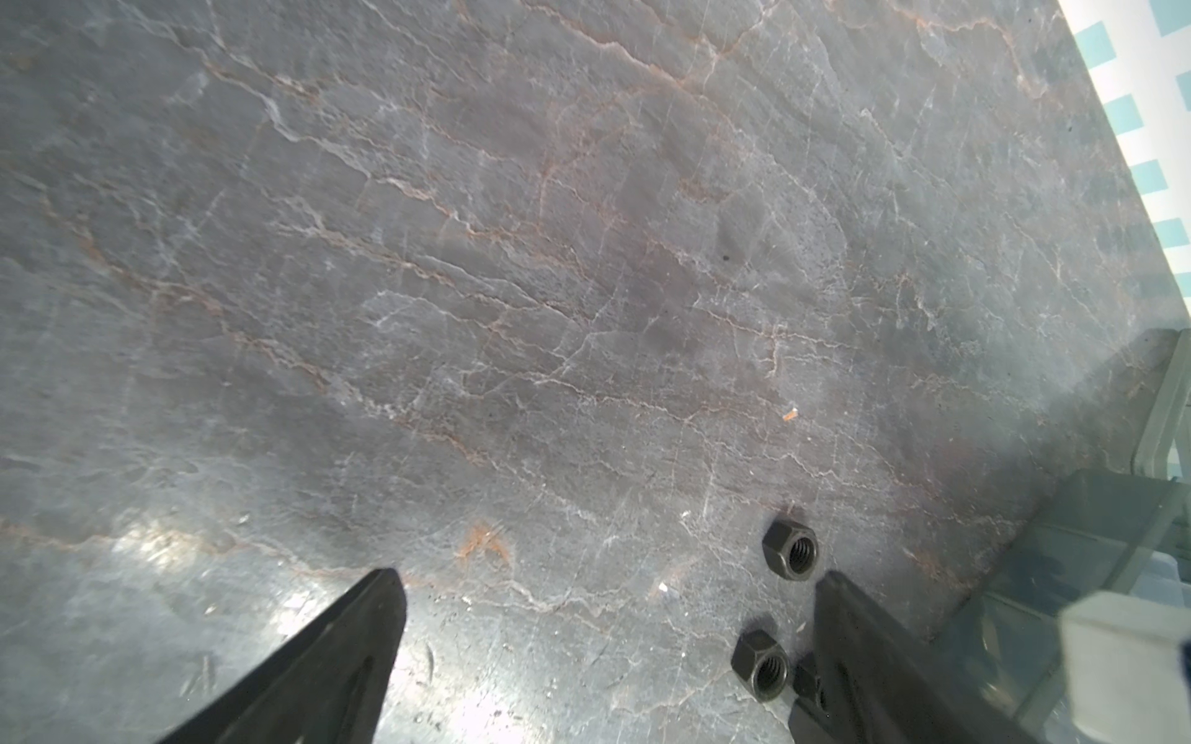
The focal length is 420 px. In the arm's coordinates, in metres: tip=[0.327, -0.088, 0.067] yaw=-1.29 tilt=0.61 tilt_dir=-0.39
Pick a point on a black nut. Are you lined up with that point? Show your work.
Black nut: pixel (788, 546)
Spot straight below the gripper: (537, 515)
Offset right in the image ≈ 0.104 m
Offset up in the image ≈ -0.023 m
Image right, in the arm's axes = (cos(yaw), sin(yaw)) = (cos(-1.29), sin(-1.29)) = (0.277, -0.961)
Image up, in the arm's axes = (-sin(yaw), cos(yaw)) = (0.961, 0.277)
Move = offset right · image right + offset up · image up = 0.104 · (0.277, -0.961) + (-0.023) · (0.961, 0.277) = (0.007, -0.106) m
New position = tip + move = (0.327, -0.088) + (0.007, -0.106) = (0.334, -0.194) m
Length of the move = √(0.007² + (-0.106)²) = 0.106 m
Lined up (within 0.02 m)? 0.106 ≥ 0.02, so no
